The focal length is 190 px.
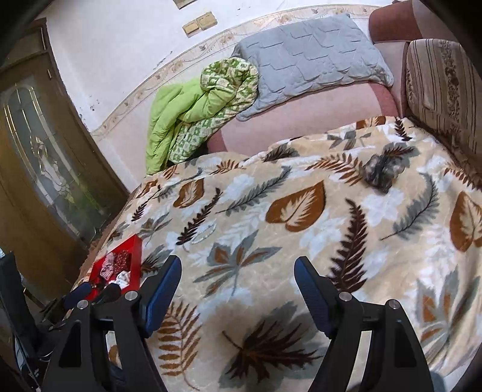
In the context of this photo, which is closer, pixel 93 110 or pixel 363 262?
pixel 363 262

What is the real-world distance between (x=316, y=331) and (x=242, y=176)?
46.6cm

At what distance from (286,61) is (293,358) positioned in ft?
2.622

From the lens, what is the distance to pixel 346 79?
454 millimetres

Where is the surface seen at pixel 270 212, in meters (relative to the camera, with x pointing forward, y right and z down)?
(0.403, 0.072, 0.007)

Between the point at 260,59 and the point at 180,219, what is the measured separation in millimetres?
647

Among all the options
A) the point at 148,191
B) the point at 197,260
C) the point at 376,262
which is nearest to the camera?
the point at 376,262

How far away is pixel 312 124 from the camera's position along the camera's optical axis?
0.559 m

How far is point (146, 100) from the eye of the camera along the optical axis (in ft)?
2.820

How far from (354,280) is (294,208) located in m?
0.214

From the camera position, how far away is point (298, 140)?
0.559 m

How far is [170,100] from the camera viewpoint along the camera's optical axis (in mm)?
715

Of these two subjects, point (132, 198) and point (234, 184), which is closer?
point (234, 184)

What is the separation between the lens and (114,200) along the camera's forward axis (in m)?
1.142

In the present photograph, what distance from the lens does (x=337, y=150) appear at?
46.4cm

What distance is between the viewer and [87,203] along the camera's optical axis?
0.932m

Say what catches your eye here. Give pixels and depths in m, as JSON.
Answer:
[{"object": "tray", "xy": [137, 256], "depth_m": 0.461}]

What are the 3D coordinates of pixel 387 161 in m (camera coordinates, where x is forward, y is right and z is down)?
(0.279, 0.307, -0.097)
